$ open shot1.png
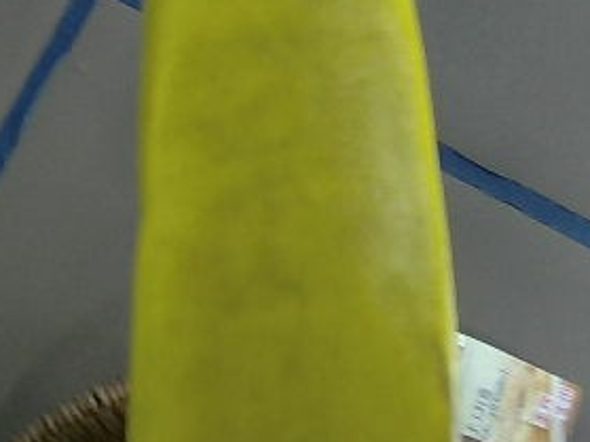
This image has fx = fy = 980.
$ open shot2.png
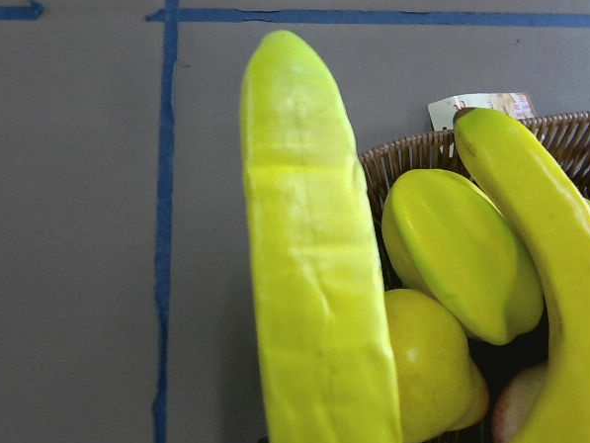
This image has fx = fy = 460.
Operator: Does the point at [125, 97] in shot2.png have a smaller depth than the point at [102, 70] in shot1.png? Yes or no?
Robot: Yes.
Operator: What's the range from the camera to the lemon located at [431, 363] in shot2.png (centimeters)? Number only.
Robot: 20.9
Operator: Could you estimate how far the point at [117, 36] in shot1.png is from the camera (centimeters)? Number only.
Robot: 39.3
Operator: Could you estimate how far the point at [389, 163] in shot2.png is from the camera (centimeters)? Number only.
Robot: 26.4
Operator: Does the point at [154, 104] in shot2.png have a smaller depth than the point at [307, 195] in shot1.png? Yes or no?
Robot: No.
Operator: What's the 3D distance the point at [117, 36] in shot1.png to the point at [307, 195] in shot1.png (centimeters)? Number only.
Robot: 28.3
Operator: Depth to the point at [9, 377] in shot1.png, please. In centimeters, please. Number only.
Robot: 38.1
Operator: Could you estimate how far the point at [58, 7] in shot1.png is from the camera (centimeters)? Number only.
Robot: 39.3
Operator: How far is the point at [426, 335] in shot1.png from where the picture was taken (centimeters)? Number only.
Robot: 13.2
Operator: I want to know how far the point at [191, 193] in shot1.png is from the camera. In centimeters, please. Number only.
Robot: 13.5
